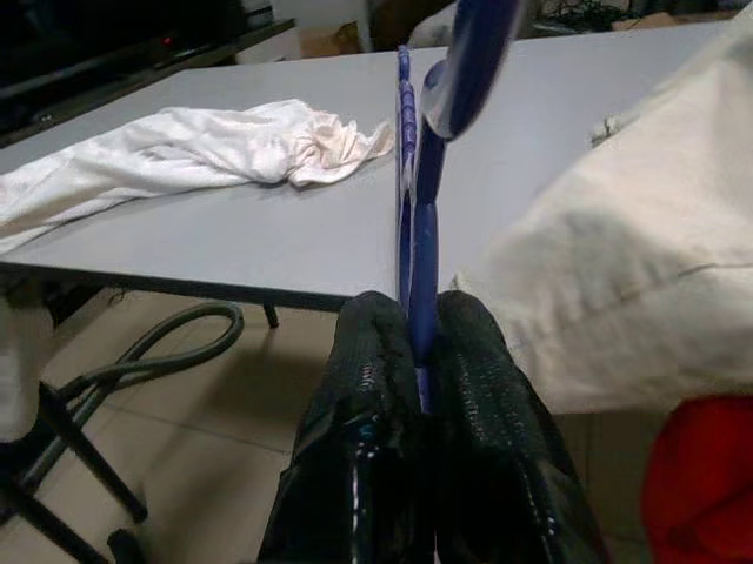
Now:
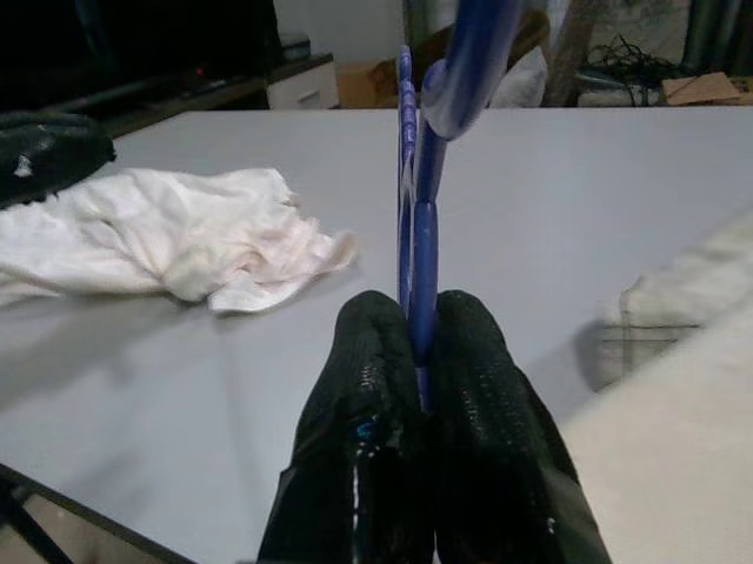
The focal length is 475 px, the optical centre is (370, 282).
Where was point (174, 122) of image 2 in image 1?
[172, 80]
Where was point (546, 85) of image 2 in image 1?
hidden
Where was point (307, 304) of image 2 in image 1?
[365, 179]
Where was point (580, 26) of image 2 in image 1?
out of view
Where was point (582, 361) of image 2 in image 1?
hidden
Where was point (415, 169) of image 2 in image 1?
on the gripper
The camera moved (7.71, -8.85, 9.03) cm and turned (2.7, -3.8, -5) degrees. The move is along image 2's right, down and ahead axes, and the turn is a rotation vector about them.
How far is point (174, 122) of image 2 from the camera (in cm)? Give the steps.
In image 1: (172, 80)
Lens distortion: small
Corrected for the turn = (172, 80) rotated by (-2.7, 3.8, 5) degrees = (228, 96)
Disparity in x = 228 − 174 = 54 px
Pixels from centre = 228 − 370 = -142 px
Depth = (focal length × move right − pixels from centre × move ahead) ÷ disparity = (475 × 7.71 − (-142) × 9.03) ÷ 54 = (3662.25 − (-1282.26)) ÷ 54 = 4944.51 ÷ 54 = 91.6 cm
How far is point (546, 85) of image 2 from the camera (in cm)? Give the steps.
In image 1: hidden, so can't triangulate
Depth ≈ 135.4 cm
